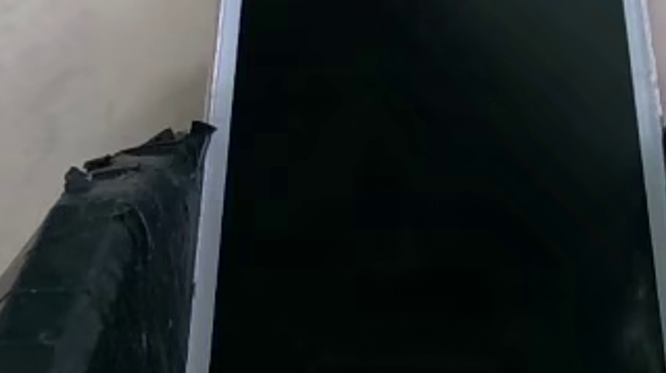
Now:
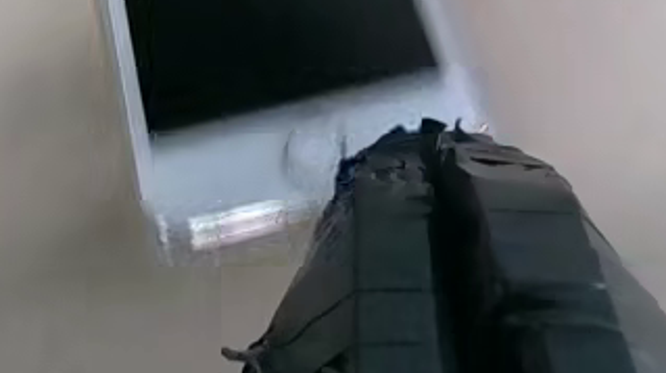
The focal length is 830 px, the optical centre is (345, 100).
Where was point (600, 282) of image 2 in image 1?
on the gripper
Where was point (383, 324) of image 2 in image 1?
on the gripper
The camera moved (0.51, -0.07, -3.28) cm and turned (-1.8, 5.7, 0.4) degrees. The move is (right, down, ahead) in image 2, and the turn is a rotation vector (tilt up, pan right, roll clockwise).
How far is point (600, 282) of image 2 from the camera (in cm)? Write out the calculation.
In image 1: it moves with the camera, so can't triangulate
Depth by eye ~ 6.5 cm
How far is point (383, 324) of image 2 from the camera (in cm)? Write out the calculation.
In image 1: it moves with the camera, so can't triangulate
Depth by eye ~ 6.1 cm
